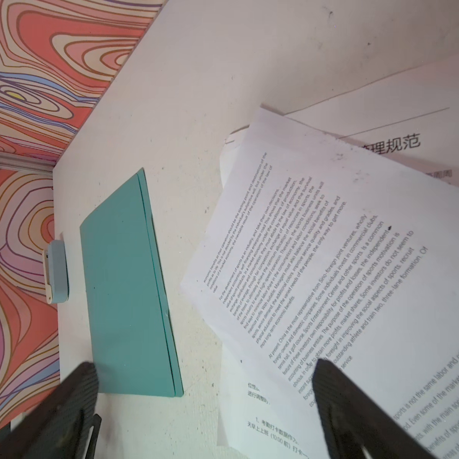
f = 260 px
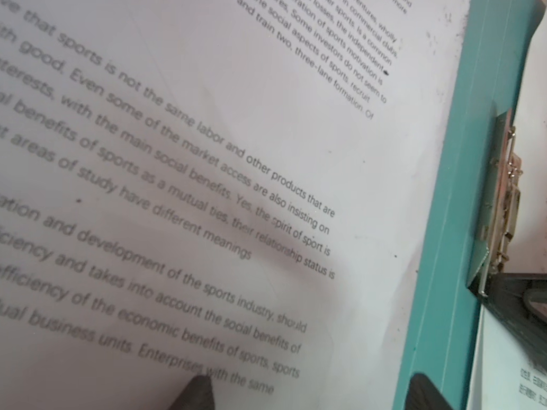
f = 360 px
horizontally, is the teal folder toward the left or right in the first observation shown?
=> left
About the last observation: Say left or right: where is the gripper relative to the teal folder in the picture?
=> left
